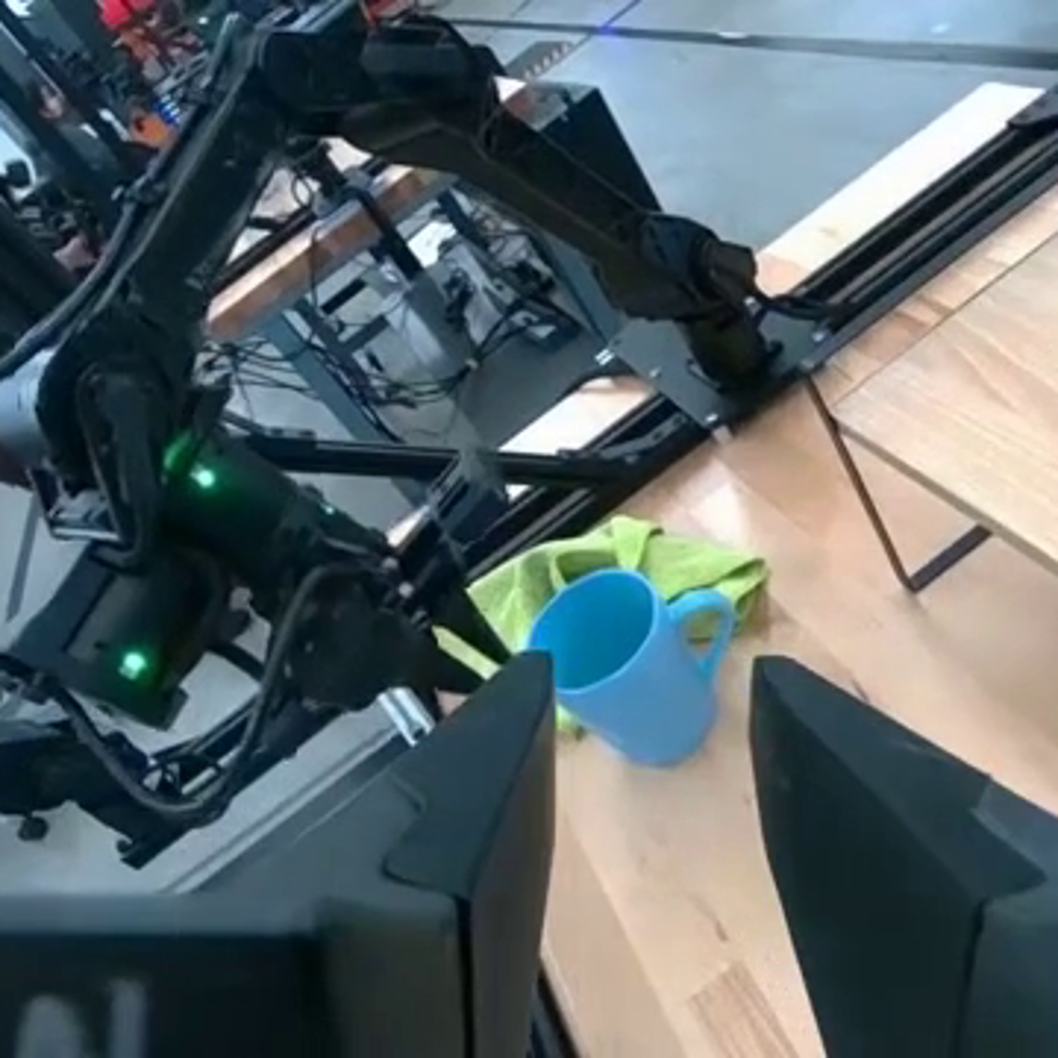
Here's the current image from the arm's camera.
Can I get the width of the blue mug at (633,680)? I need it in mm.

About 116 millimetres.

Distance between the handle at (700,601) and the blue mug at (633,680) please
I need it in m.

About 0.104 metres.

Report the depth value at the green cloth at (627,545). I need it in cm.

About 67.4 centimetres.

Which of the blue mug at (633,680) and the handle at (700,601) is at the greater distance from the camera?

The handle.

